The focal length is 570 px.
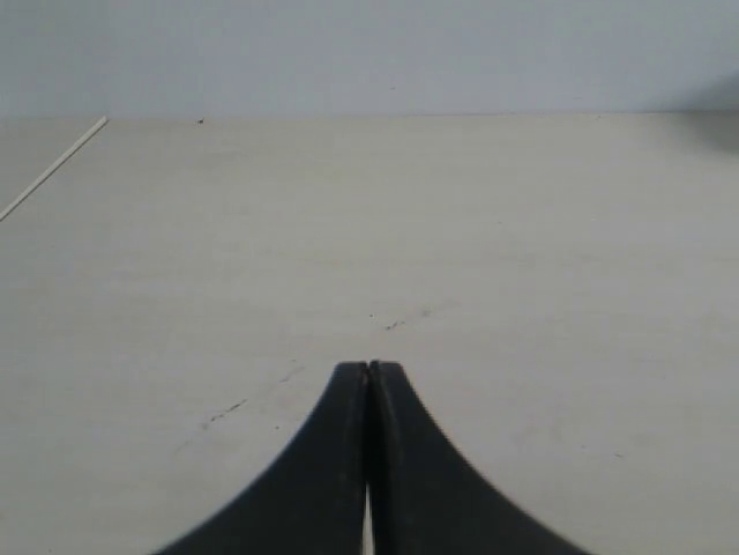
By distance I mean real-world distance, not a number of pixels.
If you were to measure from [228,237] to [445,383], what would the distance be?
0.754 feet

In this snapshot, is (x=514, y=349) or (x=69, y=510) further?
(x=514, y=349)

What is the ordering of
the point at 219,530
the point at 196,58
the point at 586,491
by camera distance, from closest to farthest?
the point at 219,530, the point at 586,491, the point at 196,58

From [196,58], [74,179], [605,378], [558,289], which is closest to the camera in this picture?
[605,378]

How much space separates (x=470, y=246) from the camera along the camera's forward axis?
448mm

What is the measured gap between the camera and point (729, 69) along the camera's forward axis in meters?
0.605

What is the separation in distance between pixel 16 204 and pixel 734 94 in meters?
0.740

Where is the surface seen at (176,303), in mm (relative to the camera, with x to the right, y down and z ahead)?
(-137, 37, 407)

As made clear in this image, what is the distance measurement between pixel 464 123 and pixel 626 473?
1.434ft

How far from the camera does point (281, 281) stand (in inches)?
16.66

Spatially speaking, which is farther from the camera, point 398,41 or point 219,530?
point 398,41

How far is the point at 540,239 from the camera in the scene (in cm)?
45.2

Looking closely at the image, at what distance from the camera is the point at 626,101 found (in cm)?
63.4

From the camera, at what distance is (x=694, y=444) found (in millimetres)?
297

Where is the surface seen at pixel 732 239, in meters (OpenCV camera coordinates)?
(0.280, -0.009, 0.441)

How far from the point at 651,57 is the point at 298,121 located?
387 millimetres

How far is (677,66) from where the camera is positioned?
607mm

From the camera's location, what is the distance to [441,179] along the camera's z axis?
0.539 meters

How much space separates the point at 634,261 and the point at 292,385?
26.6cm

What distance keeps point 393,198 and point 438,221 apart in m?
0.054

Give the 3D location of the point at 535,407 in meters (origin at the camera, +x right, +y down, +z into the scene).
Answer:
(0.094, 0.087, 0.320)

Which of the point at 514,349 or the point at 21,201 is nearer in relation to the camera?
the point at 514,349

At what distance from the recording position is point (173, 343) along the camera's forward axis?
1.230ft
